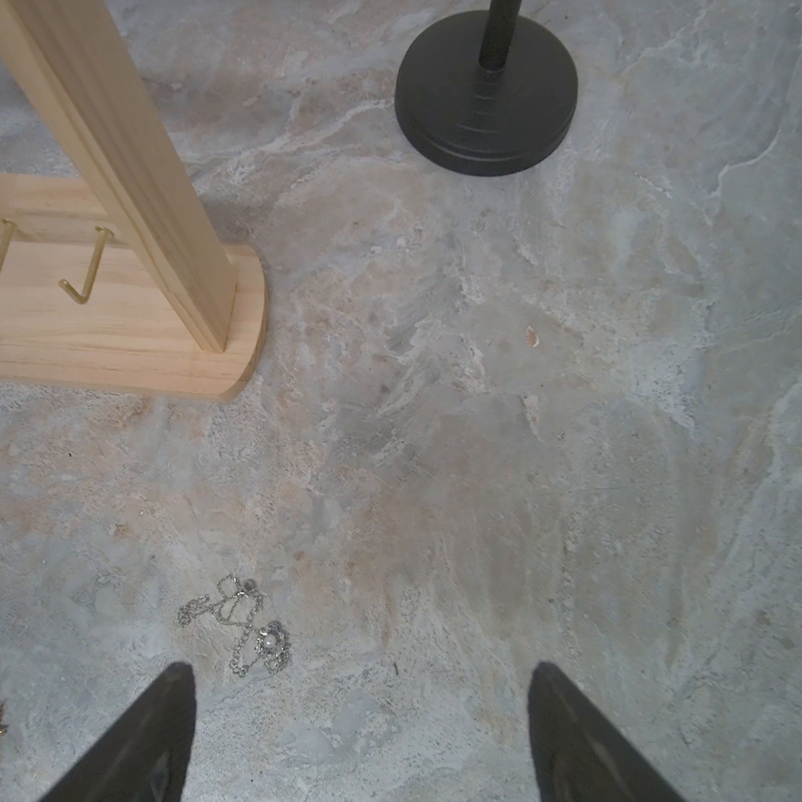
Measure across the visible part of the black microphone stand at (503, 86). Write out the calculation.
Actual size ≈ 12.0 cm
Edges: (400, 127), (572, 59)
Size in pixels = √((572 − 400)² + (127 − 59)²) = 185 px
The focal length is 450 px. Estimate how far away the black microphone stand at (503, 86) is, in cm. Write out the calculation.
Depth = focal length × actual size / size in pixels = 450 × 12.0 / 185 = 29.2 cm
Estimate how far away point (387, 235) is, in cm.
28.2
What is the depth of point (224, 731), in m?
0.21
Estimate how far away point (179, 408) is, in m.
0.26
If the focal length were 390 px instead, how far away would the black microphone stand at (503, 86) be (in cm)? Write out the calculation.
Depth = focal length × actual size / size in pixels = 390 × 12.0 / 185 = 25.3 cm
